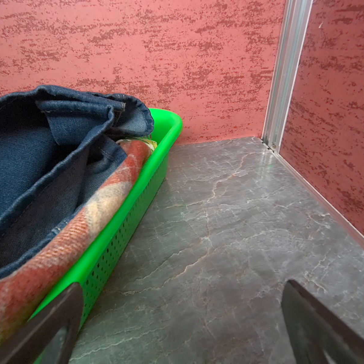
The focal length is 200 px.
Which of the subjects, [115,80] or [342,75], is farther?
[115,80]

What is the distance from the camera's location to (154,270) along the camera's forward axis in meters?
0.23

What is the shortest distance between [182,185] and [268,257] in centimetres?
16.6

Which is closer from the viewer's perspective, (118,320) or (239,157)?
(118,320)

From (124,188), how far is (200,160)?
10.43 inches

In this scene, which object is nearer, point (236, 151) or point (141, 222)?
point (141, 222)

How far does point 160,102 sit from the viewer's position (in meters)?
0.43

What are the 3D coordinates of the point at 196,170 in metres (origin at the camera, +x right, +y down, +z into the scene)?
(0.026, -0.021, 0.380)

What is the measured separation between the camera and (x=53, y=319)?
0.08 meters

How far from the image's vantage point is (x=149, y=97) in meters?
0.42

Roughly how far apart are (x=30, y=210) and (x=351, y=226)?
41.7 cm

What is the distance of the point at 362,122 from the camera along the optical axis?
293 mm

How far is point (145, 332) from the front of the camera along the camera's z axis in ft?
0.61

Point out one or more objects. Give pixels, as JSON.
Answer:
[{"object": "green basket", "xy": [112, 252]}]

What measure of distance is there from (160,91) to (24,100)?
292mm

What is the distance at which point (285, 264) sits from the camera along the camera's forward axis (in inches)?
8.99

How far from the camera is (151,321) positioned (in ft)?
0.63

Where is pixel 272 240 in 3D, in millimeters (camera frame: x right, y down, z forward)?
(110, 67, 253)
